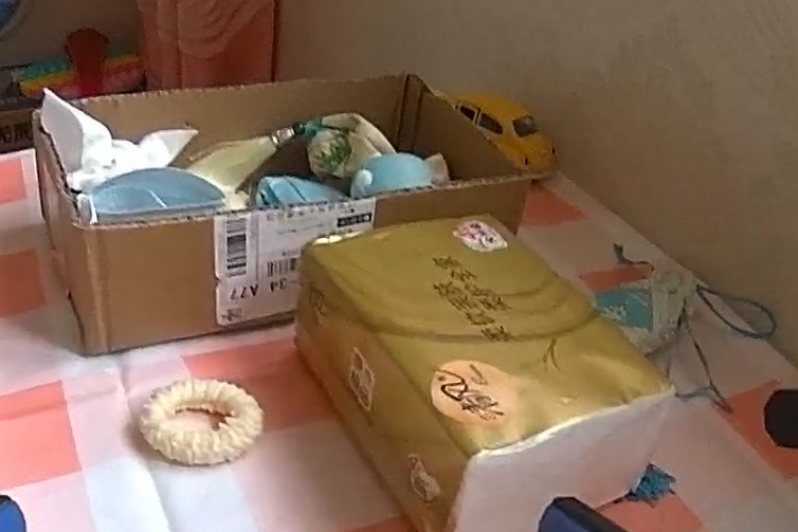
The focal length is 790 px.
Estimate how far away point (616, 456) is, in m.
0.266
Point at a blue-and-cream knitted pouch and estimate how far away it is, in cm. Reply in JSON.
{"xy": [652, 311], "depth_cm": 35.6}
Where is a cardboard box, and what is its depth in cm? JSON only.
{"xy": [186, 274], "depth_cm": 33.8}
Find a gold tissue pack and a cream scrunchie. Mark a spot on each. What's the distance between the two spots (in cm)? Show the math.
Gold tissue pack: at (461, 348), depth: about 27.0 cm
Cream scrunchie: at (202, 419), depth: about 32.0 cm
Difference in the image plane: about 10.0 cm
Depth difference = 32.0 - 27.0 = 5.0 cm
Distance = sqrt(difference in the image plane^2 + depth difference^2) = sqrt(10.0^2 + 5.0^2) = 11.2 cm
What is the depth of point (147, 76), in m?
1.038
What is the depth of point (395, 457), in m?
0.277
